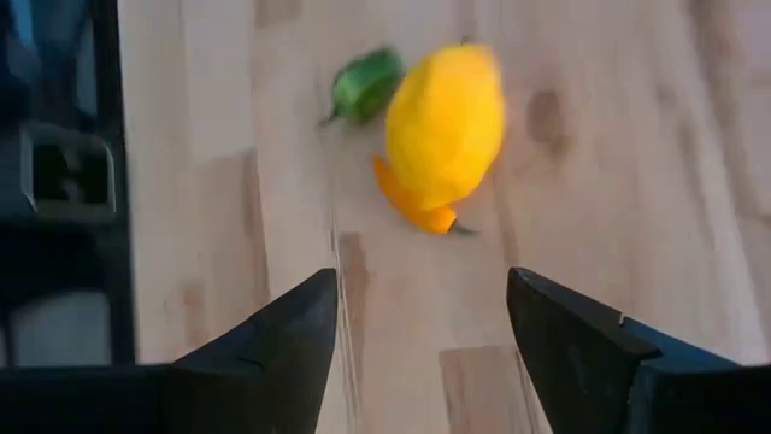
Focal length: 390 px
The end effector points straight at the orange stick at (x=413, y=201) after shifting 0.001 m to the left and 0.003 m up.
